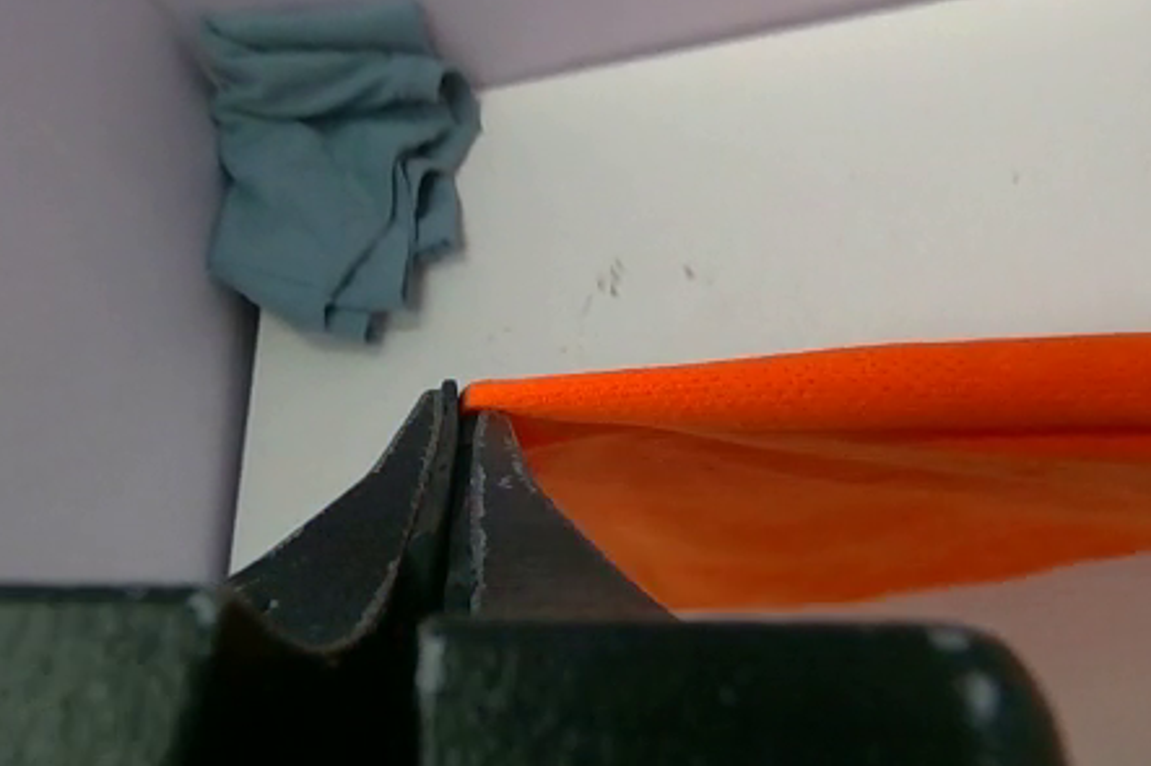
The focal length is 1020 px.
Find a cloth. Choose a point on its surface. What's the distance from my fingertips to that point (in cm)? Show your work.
Where the fingertips would meet: pixel (467, 418), depth ≈ 14.9 cm
Cloth: pixel (346, 128), depth ≈ 70.5 cm
Forward = object depth - fingertip depth = 70.5 - 14.9 = 55.6 cm
Right of the fingertips ≈ -10.6 cm
Down from the fingertips ≈ -13.5 cm
Distance = √(forward² + right² + down²) = √(55.6² + (-10.6)² + (-13.5)²) = 58.2 cm
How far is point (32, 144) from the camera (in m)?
0.532
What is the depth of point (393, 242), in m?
0.662
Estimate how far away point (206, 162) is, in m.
0.705
